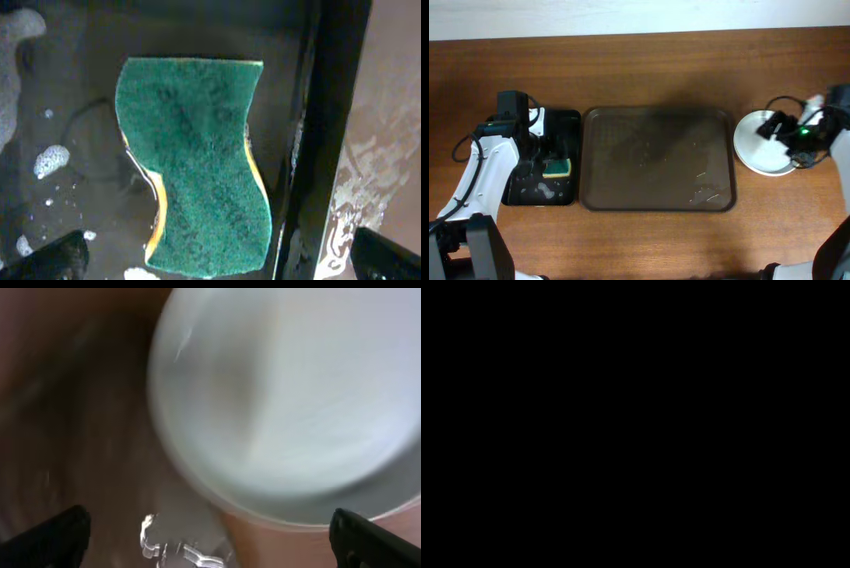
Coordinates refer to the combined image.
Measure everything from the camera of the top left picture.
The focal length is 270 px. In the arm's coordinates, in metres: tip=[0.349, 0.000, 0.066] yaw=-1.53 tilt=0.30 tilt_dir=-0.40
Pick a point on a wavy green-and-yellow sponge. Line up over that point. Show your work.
Wavy green-and-yellow sponge: pixel (196, 165)
Going straight down, the gripper lands at: (209, 199)
Offset right in the image ≈ -0.007 m
Offset up in the image ≈ 0.018 m
Image right, in the arm's axes = (cos(yaw), sin(yaw)) = (cos(-1.53), sin(-1.53)) = (0.041, -0.999)
Image up, in the arm's axes = (-sin(yaw), cos(yaw)) = (0.999, 0.041)
Move = offset right × image right + offset up × image up = -0.007 × (0.041, -0.999) + 0.018 × (0.999, 0.041) = (0.018, 0.008) m
Target = tip + move = (0.349, 0.000) + (0.018, 0.008) = (0.367, 0.008) m
Distance to move = √(0.018² + 0.008²) = 0.01970 m
Lined up before the move (within 0.02 m)? 0.01970 < 0.02, so yes
